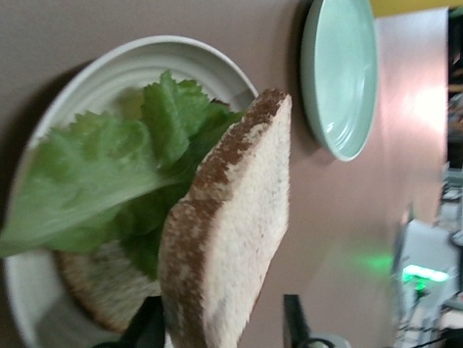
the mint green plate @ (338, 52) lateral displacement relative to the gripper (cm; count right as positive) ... 11.4
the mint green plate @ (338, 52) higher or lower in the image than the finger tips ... higher
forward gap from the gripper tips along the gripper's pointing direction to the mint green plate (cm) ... 29.5
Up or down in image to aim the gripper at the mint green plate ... up
